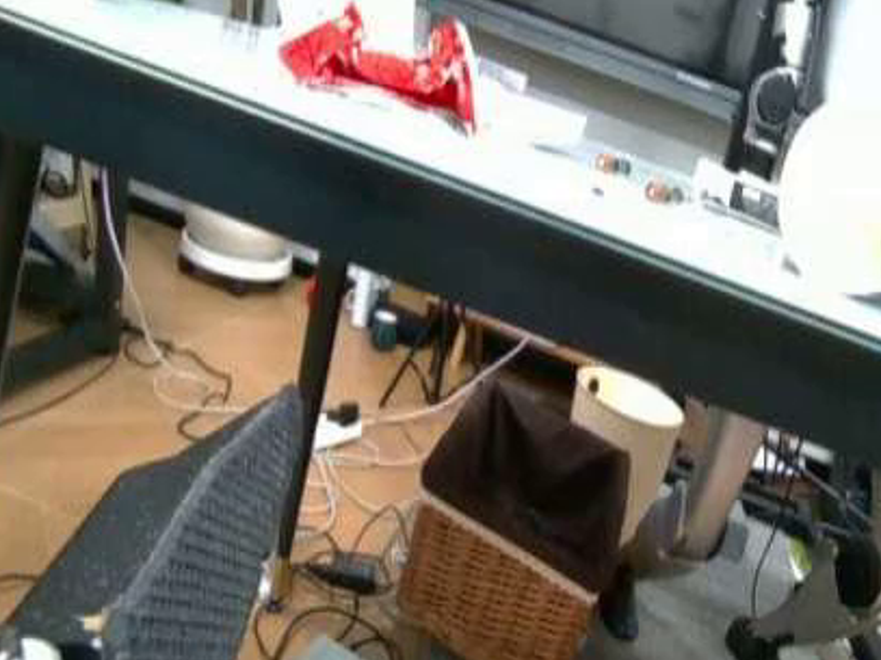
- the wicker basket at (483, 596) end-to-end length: 1ft
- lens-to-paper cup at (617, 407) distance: 5ft
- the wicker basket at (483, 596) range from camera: 4ft
